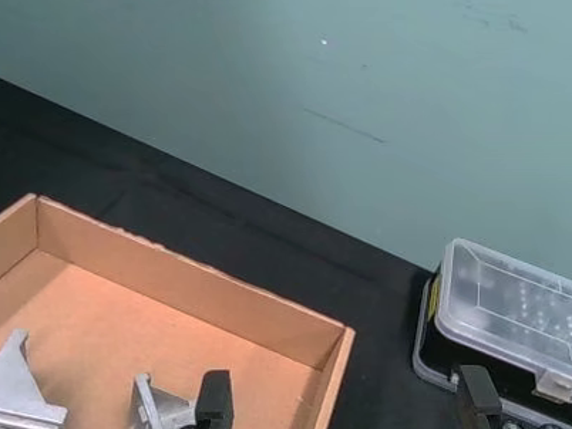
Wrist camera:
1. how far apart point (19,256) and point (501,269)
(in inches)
My estimate is 11.9 inches.
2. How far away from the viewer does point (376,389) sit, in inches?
I'd estimate 13.1 inches.
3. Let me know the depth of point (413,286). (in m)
Its depth is about 0.413 metres.
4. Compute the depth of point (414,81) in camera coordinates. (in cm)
Estimated at 62.9 centimetres.
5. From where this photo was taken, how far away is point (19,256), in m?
It's about 0.331 metres away.
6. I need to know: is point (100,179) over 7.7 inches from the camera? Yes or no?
yes
